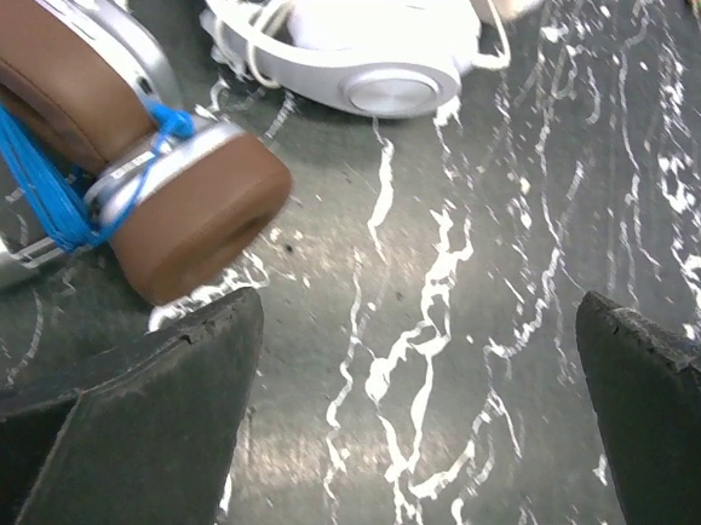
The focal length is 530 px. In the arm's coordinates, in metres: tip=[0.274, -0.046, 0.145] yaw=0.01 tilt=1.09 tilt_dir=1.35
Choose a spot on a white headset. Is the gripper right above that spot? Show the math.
White headset: at (384, 23)
Going straight down, the gripper lands at: (316, 312)
Offset right in the image ≈ 0.008 m
Offset up in the image ≈ 0.120 m
Image right, in the arm's axes = (cos(yaw), sin(yaw)) = (cos(0.01), sin(0.01)) = (1.000, 0.010)
Image up, in the arm's axes = (-sin(yaw), cos(yaw)) = (-0.010, 1.000)
Move = offset right × image right + offset up × image up = 0.008 × (1.000, 0.010) + 0.120 × (-0.010, 1.000) = (0.007, 0.120) m
New position = tip + move = (0.274, -0.046) + (0.007, 0.120) = (0.281, 0.074) m
Distance to move = √(0.007² + 0.120²) = 0.120 m
Lined up (within 0.02 m)? 0.120 ≥ 0.02, so no
